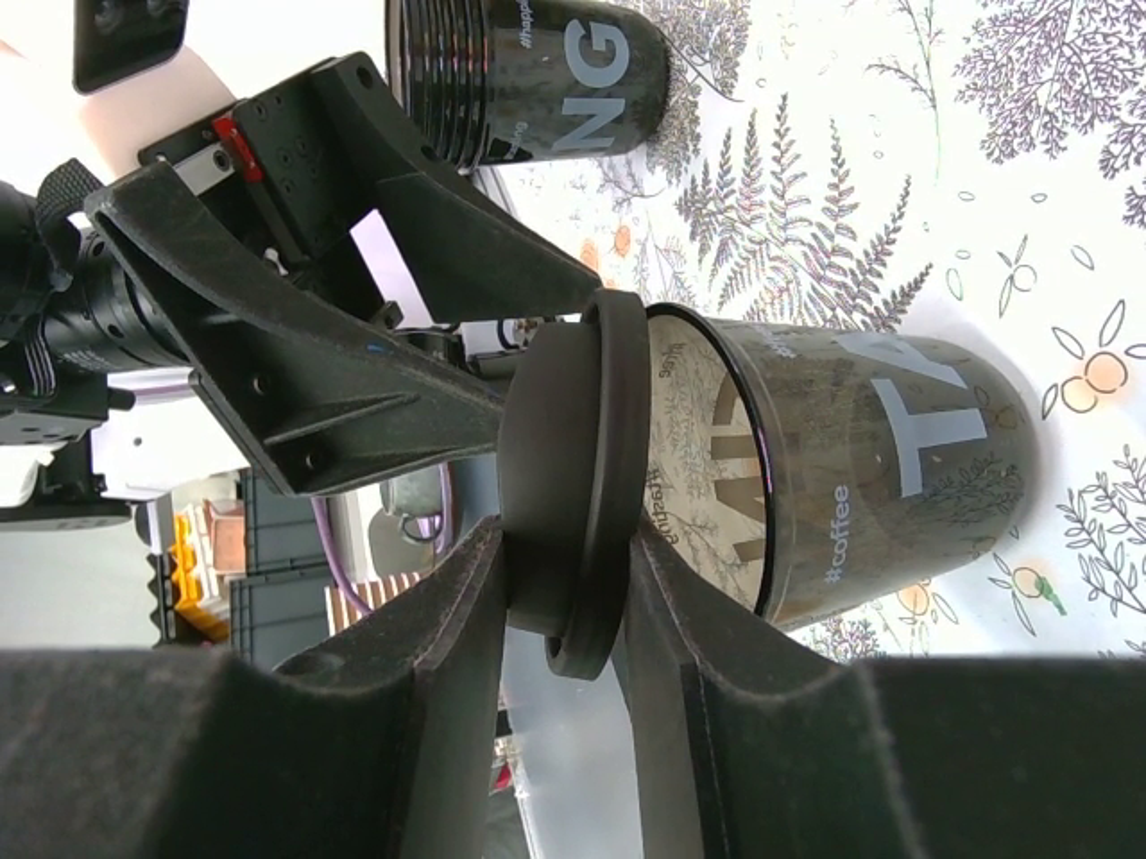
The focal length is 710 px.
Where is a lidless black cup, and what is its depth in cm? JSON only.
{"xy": [833, 469], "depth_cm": 14.9}
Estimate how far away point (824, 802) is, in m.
0.040
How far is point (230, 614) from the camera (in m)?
2.345
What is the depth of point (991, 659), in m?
0.033
